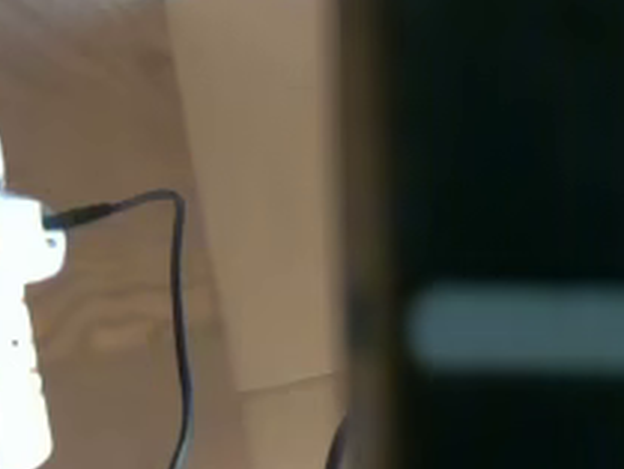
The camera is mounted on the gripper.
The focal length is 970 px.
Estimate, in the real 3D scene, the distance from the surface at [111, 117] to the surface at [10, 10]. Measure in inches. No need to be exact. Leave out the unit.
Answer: 6
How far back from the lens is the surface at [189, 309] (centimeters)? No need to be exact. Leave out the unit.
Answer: 94
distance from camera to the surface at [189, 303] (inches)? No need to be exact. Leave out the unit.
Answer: 37
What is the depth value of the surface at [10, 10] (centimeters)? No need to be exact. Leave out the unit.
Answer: 75
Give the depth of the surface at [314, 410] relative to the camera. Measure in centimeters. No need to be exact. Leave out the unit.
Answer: 100
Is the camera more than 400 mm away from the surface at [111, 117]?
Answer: yes
